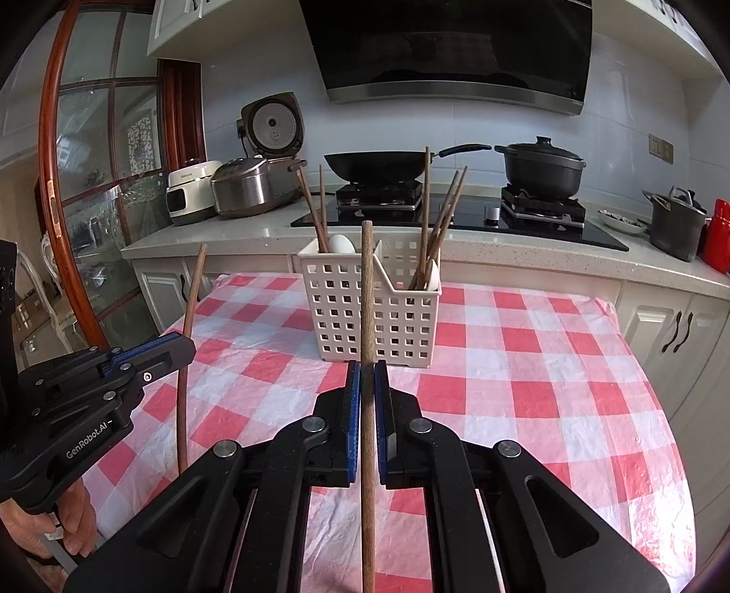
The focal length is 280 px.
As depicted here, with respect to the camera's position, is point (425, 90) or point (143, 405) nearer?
point (143, 405)

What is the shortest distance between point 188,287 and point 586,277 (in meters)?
1.045

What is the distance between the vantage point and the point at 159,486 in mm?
184

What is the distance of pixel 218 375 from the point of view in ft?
1.124

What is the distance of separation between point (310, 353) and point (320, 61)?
932mm

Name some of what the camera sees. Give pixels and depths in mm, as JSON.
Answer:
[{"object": "red-and-white checkered cloth", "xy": [526, 365], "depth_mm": 319}, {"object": "cream perforated utensil basket", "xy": [399, 323], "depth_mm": 310}]

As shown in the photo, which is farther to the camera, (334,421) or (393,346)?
(393,346)

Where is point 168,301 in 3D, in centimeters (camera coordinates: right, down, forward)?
(-70.8, 1.4, 84.2)

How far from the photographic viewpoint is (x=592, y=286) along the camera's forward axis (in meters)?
0.441

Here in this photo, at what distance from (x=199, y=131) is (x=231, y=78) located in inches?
12.48

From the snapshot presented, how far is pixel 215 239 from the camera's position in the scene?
2.103 ft

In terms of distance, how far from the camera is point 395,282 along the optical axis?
373 millimetres

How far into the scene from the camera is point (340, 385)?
32.3cm

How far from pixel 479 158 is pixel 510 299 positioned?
2.274 feet

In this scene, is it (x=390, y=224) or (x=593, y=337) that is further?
(x=390, y=224)

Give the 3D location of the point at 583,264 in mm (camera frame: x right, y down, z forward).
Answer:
(411, -63, 416)

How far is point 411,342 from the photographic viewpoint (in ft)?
1.068

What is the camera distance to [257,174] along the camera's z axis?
30.47 inches
